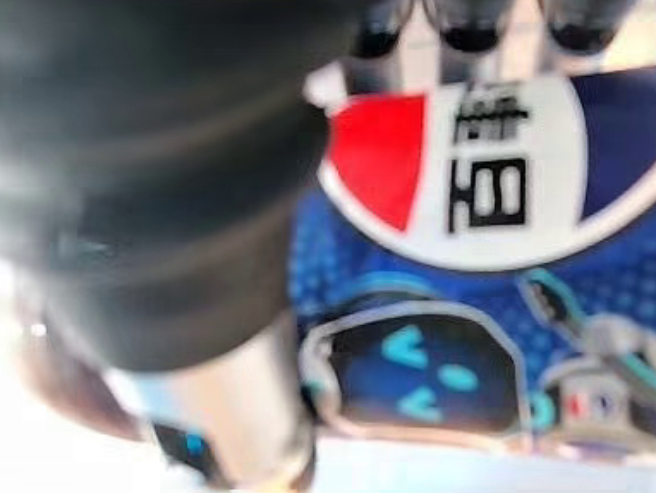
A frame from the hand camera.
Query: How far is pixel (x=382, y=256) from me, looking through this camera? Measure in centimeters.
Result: 8.5 cm
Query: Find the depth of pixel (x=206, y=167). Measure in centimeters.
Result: 5.6 cm
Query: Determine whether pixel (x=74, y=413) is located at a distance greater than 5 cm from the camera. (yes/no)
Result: Yes
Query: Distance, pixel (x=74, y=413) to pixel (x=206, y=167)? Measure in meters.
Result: 0.079 m
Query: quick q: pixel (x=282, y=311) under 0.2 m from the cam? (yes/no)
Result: Yes
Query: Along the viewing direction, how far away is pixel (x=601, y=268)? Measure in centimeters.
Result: 7.2 cm
